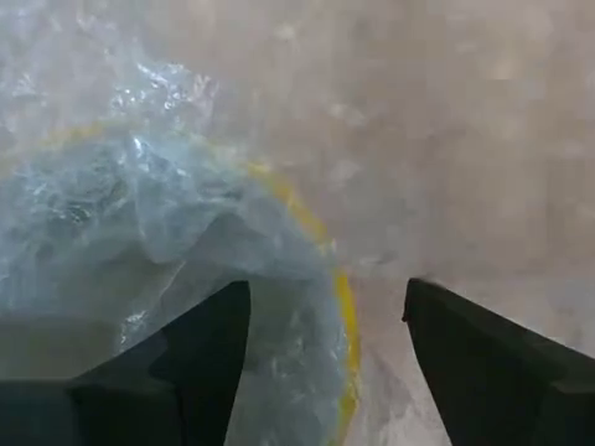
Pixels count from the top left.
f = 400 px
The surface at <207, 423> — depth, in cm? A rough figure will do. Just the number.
7
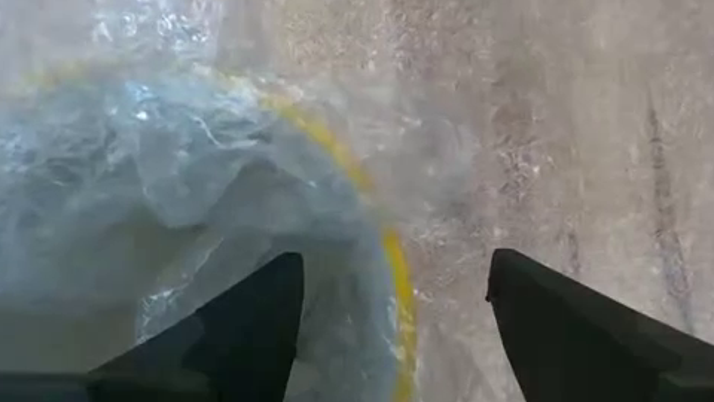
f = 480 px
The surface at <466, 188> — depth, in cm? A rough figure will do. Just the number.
19
